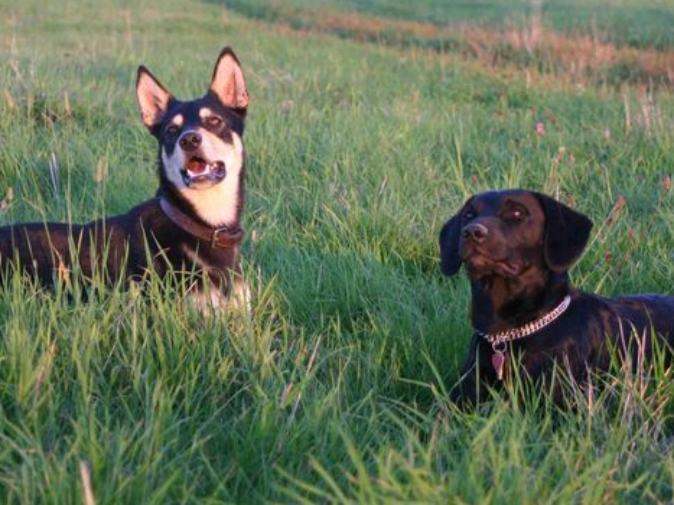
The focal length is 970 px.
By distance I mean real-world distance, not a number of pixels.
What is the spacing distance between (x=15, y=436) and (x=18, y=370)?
0.28m

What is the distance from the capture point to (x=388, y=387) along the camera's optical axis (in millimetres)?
3374

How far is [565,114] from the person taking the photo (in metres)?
8.37

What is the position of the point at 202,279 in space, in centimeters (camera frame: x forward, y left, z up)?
(402, 56, -11)

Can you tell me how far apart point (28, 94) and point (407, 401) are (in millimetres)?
4733

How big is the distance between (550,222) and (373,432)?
1141 millimetres

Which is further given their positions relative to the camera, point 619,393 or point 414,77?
point 414,77

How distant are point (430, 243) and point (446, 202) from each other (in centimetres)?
67

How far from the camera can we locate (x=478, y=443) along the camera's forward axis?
251 centimetres

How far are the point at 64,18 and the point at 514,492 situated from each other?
58.6ft

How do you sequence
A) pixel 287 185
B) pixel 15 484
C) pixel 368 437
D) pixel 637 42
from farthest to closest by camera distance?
pixel 637 42
pixel 287 185
pixel 368 437
pixel 15 484

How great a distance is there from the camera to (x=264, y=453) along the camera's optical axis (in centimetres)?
255

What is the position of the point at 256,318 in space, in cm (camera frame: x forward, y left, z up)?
(362, 30, -24)

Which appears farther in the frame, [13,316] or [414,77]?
[414,77]

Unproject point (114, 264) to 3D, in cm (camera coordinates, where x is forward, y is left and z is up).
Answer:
(422, 97, -5)

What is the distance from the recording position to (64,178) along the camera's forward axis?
5.69m

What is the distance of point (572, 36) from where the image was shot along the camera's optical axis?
602 inches

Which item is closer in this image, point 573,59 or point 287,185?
point 287,185

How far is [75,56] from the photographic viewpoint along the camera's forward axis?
35.9ft

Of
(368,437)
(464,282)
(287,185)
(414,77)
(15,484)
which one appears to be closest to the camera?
(15,484)

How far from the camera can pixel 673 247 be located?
15.6 feet

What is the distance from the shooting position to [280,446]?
255cm

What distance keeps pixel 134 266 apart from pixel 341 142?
2.48 meters
